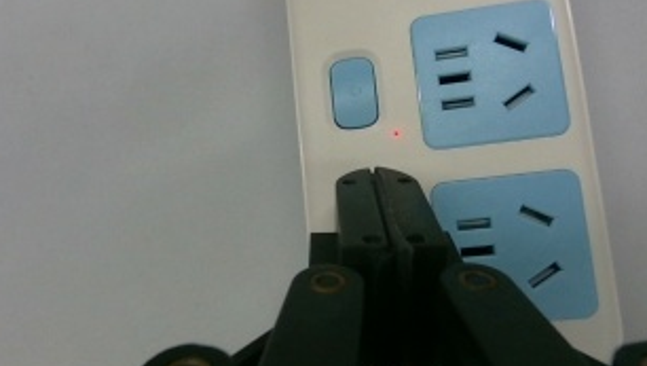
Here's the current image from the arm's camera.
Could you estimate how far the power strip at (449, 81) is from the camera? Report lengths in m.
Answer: 0.112
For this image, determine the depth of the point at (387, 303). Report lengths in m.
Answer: 0.078
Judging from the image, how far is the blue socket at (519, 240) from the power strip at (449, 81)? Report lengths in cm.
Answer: 4.1
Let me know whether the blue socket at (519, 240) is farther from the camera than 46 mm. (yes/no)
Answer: yes
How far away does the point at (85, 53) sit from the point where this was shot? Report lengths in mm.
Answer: 166
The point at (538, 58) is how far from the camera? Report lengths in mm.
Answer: 108
